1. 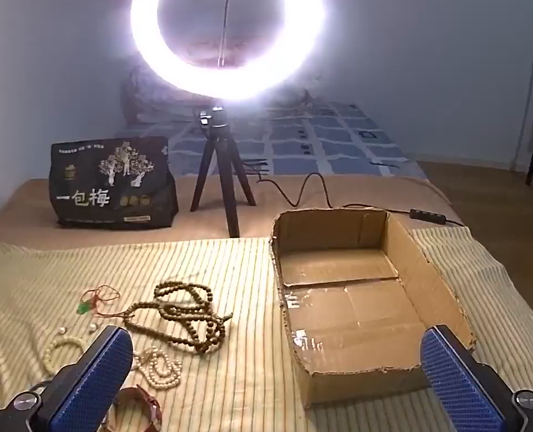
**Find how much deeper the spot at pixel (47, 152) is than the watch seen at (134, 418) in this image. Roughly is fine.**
541 mm

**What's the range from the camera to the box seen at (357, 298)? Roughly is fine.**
394 mm

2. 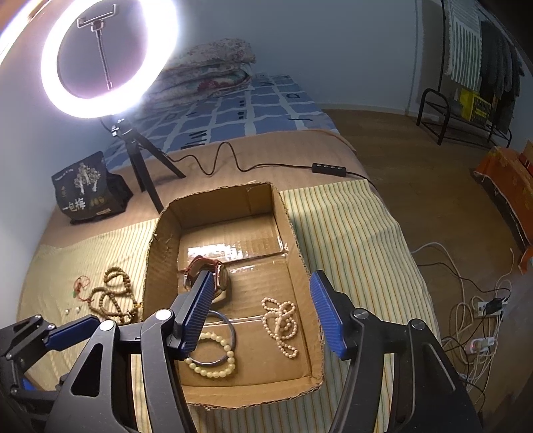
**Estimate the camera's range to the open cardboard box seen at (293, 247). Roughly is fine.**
226 mm

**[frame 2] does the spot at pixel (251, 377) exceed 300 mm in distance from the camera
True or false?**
false

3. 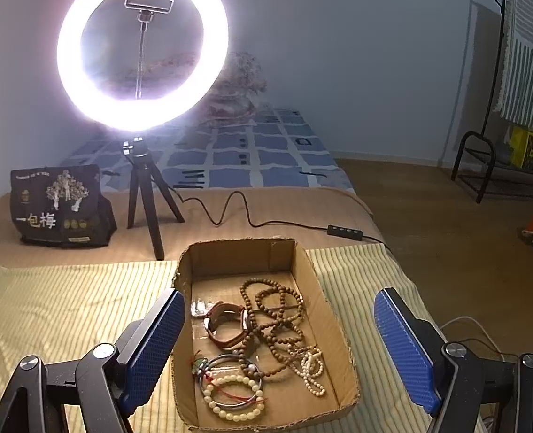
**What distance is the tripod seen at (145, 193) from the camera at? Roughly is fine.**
449 mm

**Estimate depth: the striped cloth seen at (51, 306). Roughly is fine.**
343 mm

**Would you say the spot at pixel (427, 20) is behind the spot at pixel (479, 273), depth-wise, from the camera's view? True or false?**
true

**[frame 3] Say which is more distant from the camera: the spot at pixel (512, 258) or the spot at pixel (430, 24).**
the spot at pixel (430, 24)

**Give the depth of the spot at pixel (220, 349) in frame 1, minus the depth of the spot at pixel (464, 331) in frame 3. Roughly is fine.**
-350 mm

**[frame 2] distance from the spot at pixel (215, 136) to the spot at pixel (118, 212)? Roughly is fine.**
360 mm

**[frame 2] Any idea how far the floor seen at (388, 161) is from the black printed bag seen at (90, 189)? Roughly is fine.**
1269 mm

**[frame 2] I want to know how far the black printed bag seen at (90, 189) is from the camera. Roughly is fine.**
344 mm

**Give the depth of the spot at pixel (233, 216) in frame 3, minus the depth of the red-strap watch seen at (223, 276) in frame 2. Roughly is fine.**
348 mm

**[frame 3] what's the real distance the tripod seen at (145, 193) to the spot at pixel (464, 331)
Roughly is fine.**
934 mm

